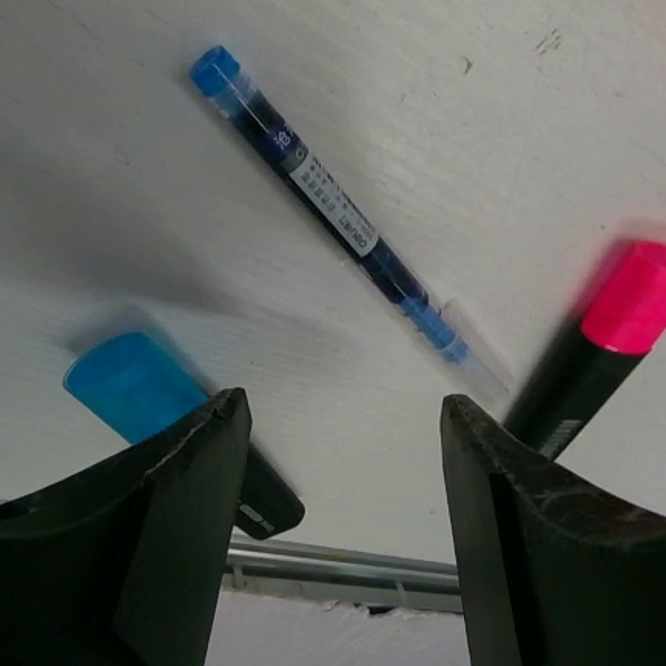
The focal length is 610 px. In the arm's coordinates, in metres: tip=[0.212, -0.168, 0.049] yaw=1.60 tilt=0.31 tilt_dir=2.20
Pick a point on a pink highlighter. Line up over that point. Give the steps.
Pink highlighter: at (657, 276)
Spot straight below the gripper: (314, 315)
Error right in the picture ≈ 0.096 m
Error up in the picture ≈ 0.009 m
Picture right, in the arm's axes = (cos(yaw), sin(yaw)) = (cos(1.60), sin(1.60)) = (-0.029, 1.000)
Picture up, in the arm's axes = (-sin(yaw), cos(yaw)) = (-1.000, -0.029)
Move = error right * picture right + error up * picture up = 0.096 * (-0.029, 1.000) + 0.009 * (-1.000, -0.029) = (-0.012, 0.096) m
Goal = tip + move = (0.212, -0.168) + (-0.012, 0.096) = (0.200, -0.072) m
Distance to move = sqrt((-0.012)^2 + 0.096^2) = 0.097 m
Lined up already (within 0.02 m)? 0.097 >= 0.02, so no
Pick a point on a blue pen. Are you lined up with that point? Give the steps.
Blue pen: at (218, 76)
Spot straight below the gripper: (314, 315)
Error right in the picture ≈ -0.017 m
Error up in the picture ≈ 0.071 m
Picture right, in the arm's axes = (cos(yaw), sin(yaw)) = (cos(1.60), sin(1.60)) = (-0.029, 1.000)
Picture up, in the arm's axes = (-sin(yaw), cos(yaw)) = (-1.000, -0.029)
Move = error right * picture right + error up * picture up = -0.017 * (-0.029, 1.000) + 0.071 * (-1.000, -0.029) = (-0.071, -0.019) m
Goal = tip + move = (0.212, -0.168) + (-0.071, -0.019) = (0.141, -0.187) m
Distance to move = sqrt((-0.071)^2 + (-0.019)^2) = 0.073 m
Lined up (within 0.02 m)? 0.073 >= 0.02, so no
